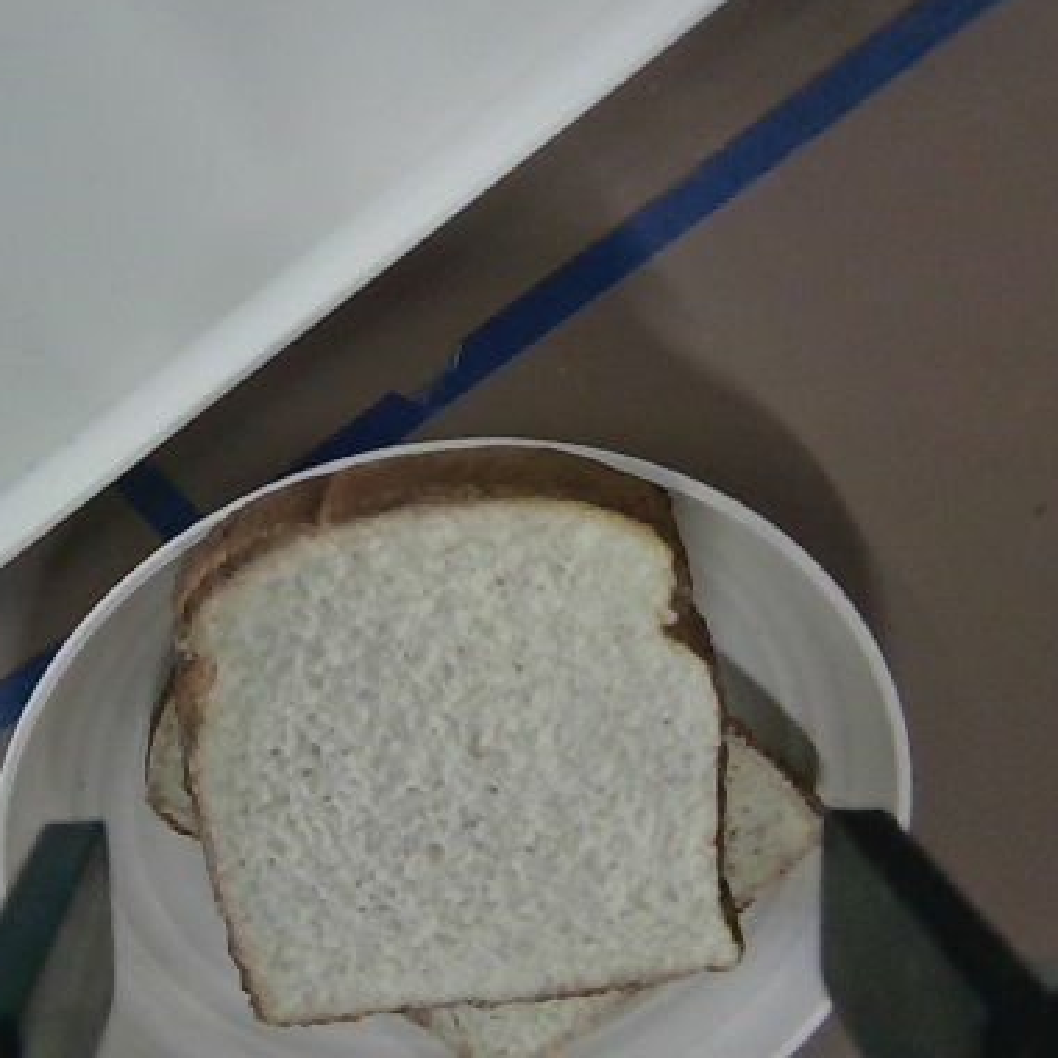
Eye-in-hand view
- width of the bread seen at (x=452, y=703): 102 mm.
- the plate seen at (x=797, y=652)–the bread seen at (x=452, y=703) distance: 86 mm.
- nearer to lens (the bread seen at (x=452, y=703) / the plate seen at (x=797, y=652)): The bread.
